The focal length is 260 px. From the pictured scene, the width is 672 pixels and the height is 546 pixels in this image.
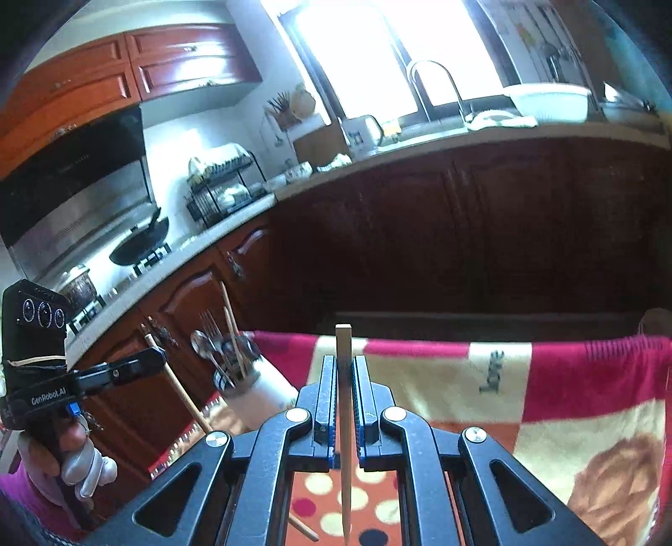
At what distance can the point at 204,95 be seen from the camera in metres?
1.075

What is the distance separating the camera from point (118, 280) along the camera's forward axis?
979 millimetres

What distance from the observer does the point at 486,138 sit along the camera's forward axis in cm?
58.1

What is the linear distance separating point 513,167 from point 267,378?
0.871 meters

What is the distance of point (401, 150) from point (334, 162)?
1.400 ft

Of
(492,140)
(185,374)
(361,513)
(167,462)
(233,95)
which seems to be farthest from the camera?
(233,95)

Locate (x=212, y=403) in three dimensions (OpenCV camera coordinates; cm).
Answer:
(-28.8, 24.0, 50.8)

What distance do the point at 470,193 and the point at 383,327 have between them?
76.6cm

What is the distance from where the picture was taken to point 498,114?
21.82 inches

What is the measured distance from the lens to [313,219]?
113.7 centimetres

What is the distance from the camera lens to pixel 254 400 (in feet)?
1.084

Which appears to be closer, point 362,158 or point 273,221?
point 362,158

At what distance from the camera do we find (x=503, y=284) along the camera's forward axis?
869 millimetres

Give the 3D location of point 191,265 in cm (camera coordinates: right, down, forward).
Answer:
(-54.5, -12.2, 85.1)

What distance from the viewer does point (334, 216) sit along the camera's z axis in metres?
1.074

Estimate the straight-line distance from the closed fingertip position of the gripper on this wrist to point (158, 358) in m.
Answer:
0.130

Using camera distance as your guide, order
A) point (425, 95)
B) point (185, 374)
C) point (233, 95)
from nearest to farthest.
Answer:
point (185, 374)
point (425, 95)
point (233, 95)

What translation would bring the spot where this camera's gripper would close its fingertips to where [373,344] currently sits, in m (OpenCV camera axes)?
(0.054, 0.034, 0.267)

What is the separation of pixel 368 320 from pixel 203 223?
1.135 m

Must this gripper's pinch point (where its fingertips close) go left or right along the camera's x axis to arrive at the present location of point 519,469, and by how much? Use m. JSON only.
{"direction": "right", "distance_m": 0.048}

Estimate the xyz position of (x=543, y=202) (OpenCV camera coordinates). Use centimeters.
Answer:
(66.5, -31.3, 60.3)

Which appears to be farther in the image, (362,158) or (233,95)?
(233,95)

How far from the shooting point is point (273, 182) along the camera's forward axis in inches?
54.91

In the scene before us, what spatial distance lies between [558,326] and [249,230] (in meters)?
1.393

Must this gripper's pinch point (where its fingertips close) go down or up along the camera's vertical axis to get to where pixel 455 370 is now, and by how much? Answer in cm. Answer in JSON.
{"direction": "down", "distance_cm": 5.6}

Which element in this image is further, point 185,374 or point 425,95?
point 425,95

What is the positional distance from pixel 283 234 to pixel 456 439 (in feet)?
4.101
